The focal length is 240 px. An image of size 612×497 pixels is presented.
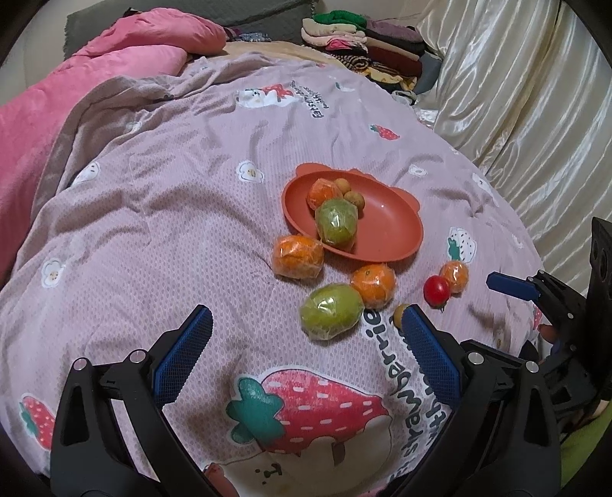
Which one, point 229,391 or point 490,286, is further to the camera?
point 490,286

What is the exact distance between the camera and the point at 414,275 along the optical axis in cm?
23.0

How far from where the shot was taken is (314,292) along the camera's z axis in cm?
18.1

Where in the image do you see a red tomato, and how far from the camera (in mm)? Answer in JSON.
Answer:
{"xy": [435, 290], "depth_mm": 215}

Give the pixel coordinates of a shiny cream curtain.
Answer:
(516, 95)

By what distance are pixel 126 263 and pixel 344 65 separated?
1.650 m

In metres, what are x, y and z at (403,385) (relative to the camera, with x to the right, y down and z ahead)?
(0.084, 0.121, 0.163)

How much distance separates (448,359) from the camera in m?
0.065

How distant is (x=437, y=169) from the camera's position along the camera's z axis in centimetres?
35.7

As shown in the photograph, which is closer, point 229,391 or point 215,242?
point 229,391

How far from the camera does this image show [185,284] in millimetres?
169

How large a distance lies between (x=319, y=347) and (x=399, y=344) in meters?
0.079

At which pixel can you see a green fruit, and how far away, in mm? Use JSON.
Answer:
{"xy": [330, 317], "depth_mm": 166}

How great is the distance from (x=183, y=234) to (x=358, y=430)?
22.5 cm

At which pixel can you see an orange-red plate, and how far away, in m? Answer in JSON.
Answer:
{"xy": [385, 229], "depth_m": 0.263}

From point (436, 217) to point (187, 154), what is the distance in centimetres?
33.2

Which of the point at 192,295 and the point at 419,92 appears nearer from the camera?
the point at 192,295

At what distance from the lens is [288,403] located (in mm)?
141

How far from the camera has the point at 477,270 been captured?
0.250 m

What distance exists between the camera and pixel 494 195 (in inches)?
16.06

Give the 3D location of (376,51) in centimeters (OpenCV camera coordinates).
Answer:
(50.4, -137.7, 120.0)
